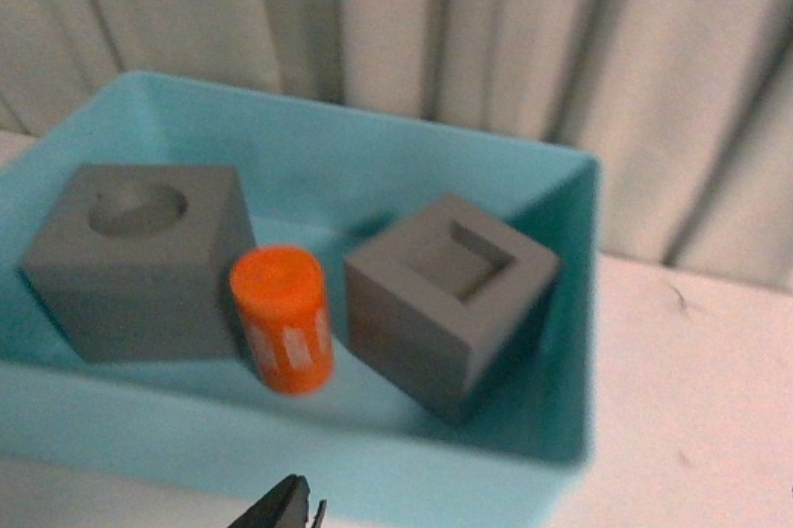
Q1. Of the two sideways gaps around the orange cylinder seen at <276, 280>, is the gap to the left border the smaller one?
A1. Yes.

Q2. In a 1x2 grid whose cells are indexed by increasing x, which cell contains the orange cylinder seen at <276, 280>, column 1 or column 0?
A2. Column 0.

